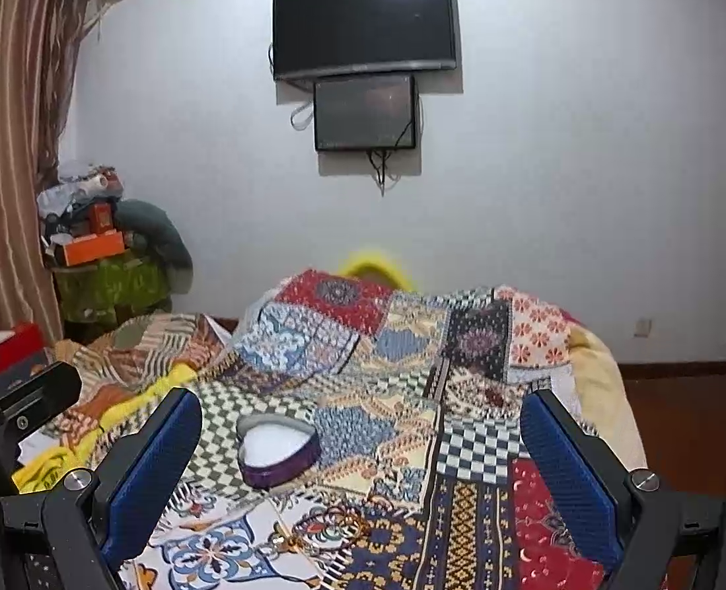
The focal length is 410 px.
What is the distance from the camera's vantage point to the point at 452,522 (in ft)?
1.126

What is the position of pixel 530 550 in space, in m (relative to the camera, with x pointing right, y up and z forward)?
(0.151, -0.230, 0.293)

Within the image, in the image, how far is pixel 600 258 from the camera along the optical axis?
4.833ft

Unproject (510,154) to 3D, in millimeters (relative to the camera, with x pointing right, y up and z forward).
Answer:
(570, 534, 1430)

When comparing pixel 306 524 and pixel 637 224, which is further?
pixel 637 224

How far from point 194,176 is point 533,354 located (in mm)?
1638

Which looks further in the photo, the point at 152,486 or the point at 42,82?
the point at 42,82

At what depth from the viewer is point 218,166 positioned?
1700mm

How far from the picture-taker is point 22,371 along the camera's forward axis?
3.011 ft

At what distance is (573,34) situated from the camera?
3.942ft

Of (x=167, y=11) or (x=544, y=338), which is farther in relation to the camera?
(x=167, y=11)

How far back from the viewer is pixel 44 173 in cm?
163.3

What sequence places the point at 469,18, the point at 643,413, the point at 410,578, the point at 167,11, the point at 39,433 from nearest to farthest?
the point at 410,578 < the point at 39,433 < the point at 469,18 < the point at 643,413 < the point at 167,11

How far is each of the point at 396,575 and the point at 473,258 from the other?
144.5cm

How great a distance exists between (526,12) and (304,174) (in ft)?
3.759

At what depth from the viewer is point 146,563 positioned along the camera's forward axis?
0.255 metres

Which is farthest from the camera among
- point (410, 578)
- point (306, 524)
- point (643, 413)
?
point (643, 413)

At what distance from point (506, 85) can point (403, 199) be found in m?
0.618

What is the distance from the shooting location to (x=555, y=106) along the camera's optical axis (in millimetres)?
1324

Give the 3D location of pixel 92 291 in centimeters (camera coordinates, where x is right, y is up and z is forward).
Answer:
(-118.2, 0.7, 150.3)

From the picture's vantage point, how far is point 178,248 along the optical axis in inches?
69.82

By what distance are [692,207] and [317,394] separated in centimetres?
170.9

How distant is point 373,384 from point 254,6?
1.703 metres
